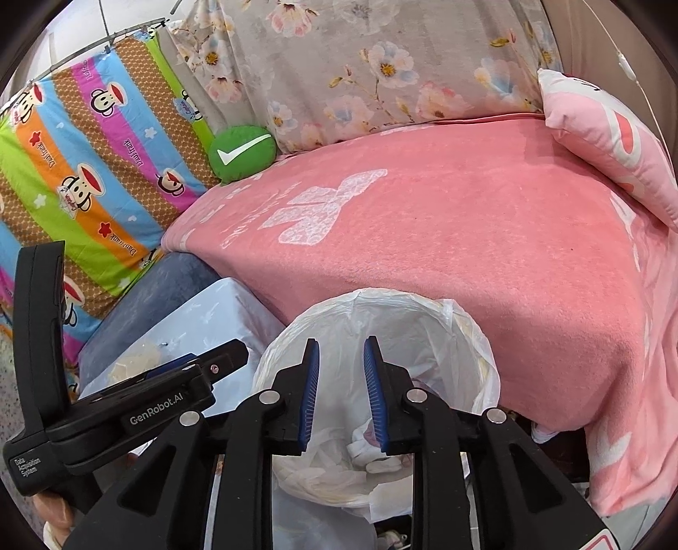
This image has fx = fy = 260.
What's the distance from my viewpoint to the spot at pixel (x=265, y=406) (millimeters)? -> Estimated at 75 mm.
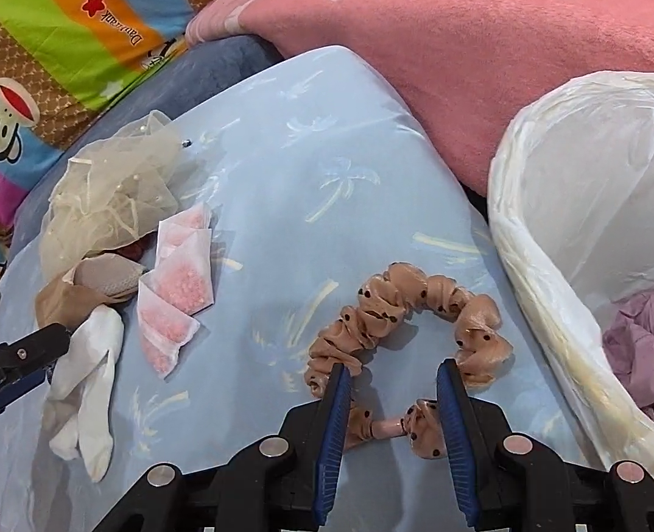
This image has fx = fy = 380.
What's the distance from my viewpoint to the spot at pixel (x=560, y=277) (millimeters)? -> Estimated at 109 mm.
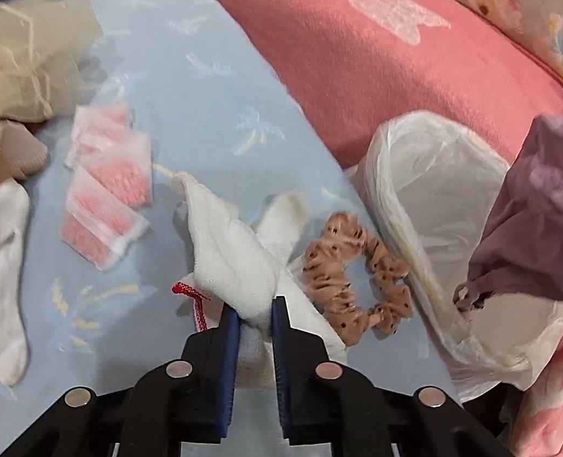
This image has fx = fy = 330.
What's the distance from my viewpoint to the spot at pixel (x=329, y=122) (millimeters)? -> Estimated at 409 mm.
